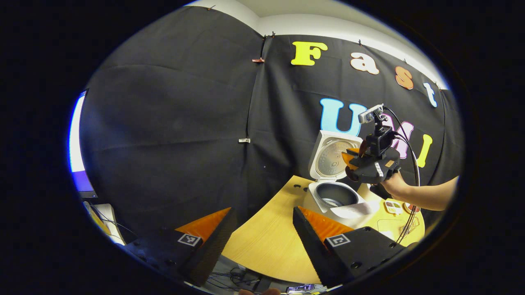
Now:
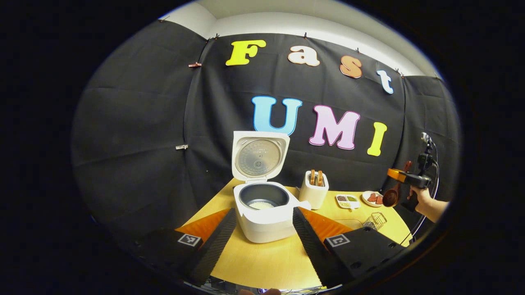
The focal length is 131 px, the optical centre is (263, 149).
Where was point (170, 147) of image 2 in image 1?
[233, 139]
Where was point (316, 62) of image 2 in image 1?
[376, 71]
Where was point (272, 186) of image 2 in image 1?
[340, 186]
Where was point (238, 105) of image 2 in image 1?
[305, 104]
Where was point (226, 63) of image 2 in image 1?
[291, 62]
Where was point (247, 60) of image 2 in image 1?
[312, 62]
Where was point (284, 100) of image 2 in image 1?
[350, 105]
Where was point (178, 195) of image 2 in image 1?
[231, 188]
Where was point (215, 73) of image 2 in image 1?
[281, 71]
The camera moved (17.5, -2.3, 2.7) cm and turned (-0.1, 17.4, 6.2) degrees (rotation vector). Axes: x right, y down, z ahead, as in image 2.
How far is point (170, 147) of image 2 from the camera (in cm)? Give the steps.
Same point in image 1: (233, 139)
Lens distortion: too large to triangulate
Depth by eye ≈ 73.3 cm
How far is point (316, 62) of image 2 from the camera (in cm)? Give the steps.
Same point in image 1: (376, 71)
Lens distortion: too large to triangulate
Depth by eye ≈ 69.1 cm
